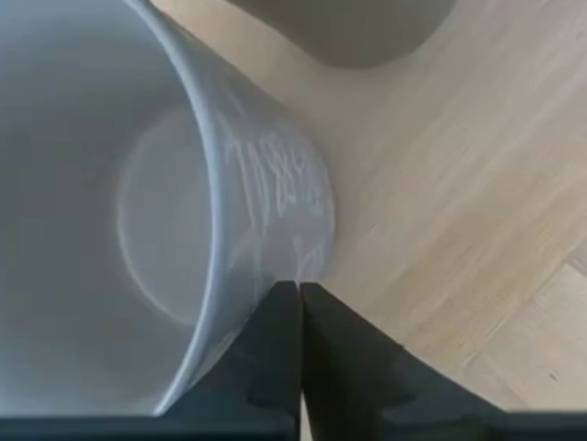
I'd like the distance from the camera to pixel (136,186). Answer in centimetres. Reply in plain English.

Pixel (136,186) sits 18.2 centimetres from the camera.

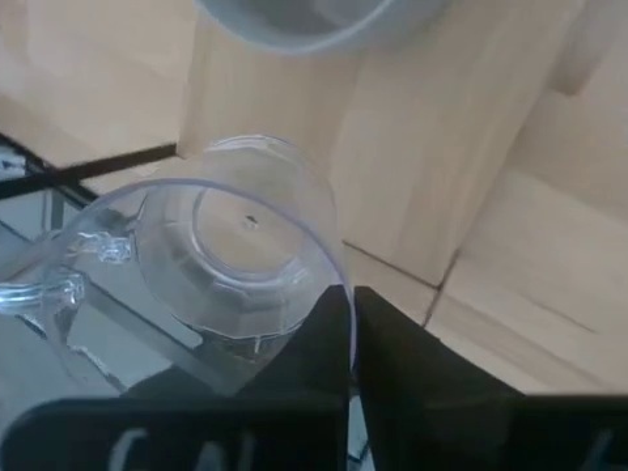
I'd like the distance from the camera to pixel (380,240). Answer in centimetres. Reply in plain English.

Pixel (380,240) sits 25.6 centimetres from the camera.

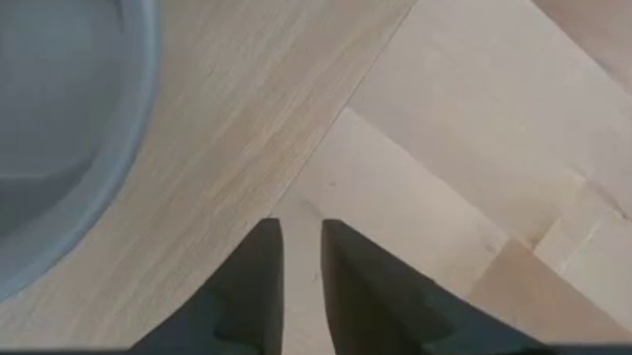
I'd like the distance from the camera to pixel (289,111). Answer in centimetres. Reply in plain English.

Pixel (289,111) sits 18.4 centimetres from the camera.

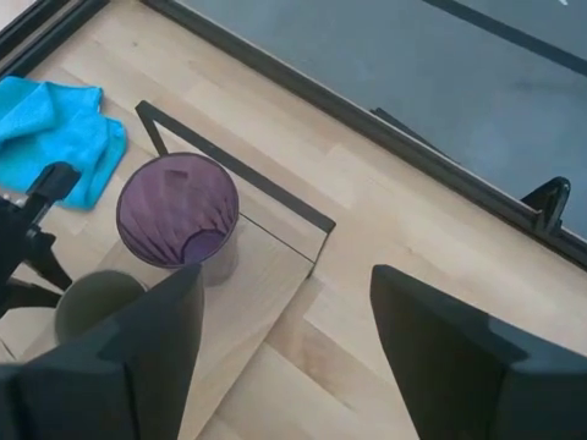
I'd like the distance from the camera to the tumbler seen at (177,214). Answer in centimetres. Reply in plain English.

The tumbler seen at (177,214) sits 38.0 centimetres from the camera.

